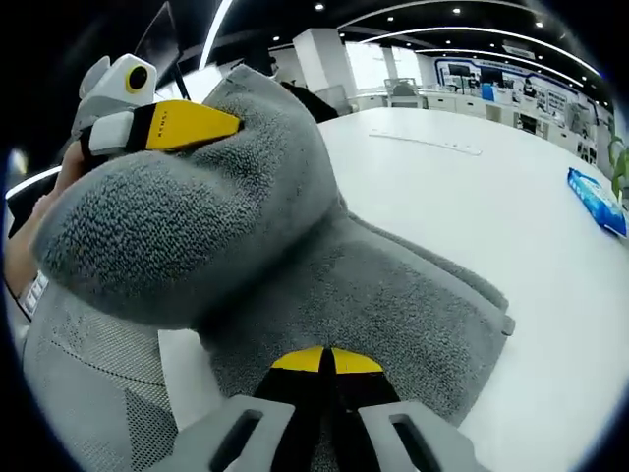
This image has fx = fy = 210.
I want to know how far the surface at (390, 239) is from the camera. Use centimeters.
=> About 18.3 cm.
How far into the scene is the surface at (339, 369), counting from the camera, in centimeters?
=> About 8.2 cm.
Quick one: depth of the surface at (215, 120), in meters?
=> About 0.074 m.
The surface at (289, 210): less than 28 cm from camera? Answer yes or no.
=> Yes.
